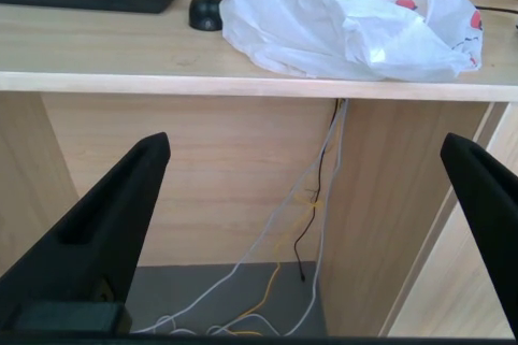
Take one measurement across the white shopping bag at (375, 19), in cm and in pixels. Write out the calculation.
Actual span ≈ 29.5 cm
Opposite edges: (222, 19), (479, 19)
Span in pixels = 479 - 222 = 257 px
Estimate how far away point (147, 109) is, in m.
0.811
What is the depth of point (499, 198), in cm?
9.7
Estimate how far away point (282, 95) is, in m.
0.344
